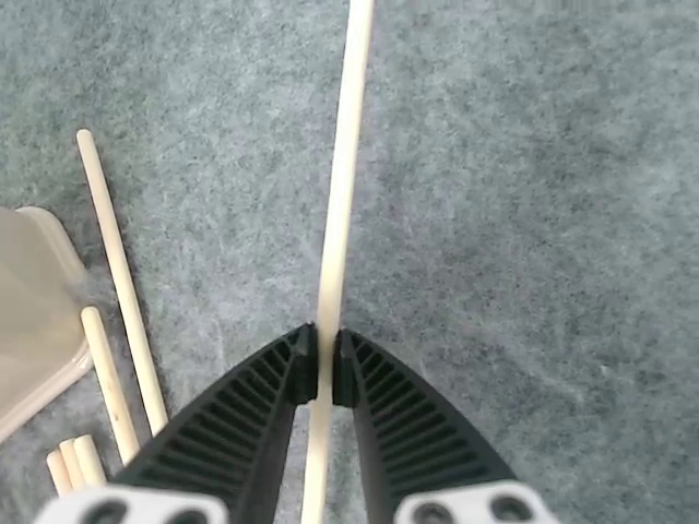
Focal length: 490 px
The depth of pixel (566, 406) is 13 cm.
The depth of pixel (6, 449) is 18 cm.
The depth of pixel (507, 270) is 15 cm.
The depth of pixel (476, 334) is 15 cm.
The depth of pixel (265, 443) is 9 cm.
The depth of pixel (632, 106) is 15 cm.
